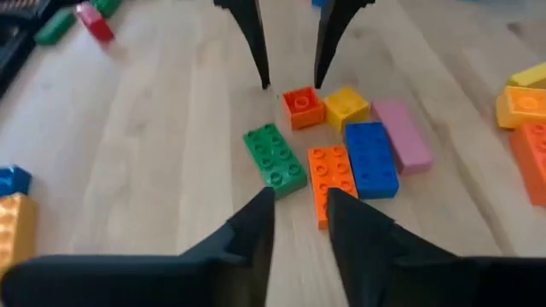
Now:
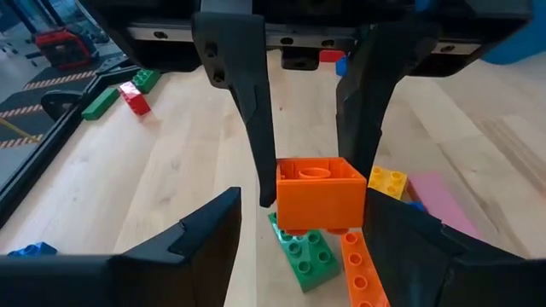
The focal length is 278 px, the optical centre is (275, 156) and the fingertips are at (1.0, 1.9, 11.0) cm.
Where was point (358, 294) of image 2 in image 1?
[322, 197]
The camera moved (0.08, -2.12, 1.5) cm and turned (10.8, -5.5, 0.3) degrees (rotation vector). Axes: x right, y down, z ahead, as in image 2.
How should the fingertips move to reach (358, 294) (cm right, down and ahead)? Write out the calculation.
Match in image 1: (322, 197)
Lens distortion: small
With the camera's turn undone = (322, 197) rotated by (-10.8, 5.5, -0.3) degrees = (353, 254)
Disparity in y = 254 − 294 = -40 px
Pixels from centre = 254 − 156 = 98 px
Depth = (focal length × move down − pixels from centre × move ahead) / disparity = (278 × (-2.12) − 98 × 1.5) / (-40) = (-589.36 − 147) / (-40) = -736.36 / (-40) = 18.4 cm
Right of the camera ≈ 5.6 cm
Down from the camera ≈ 9.3 cm
Offset = (right, down, depth) − fingertips = (5.6, 9.3, 18.4) − (1.0, 1.9, 11.0) = (4.6, 7.4, 7.4) cm
Would closing now pinch that exact spot? no
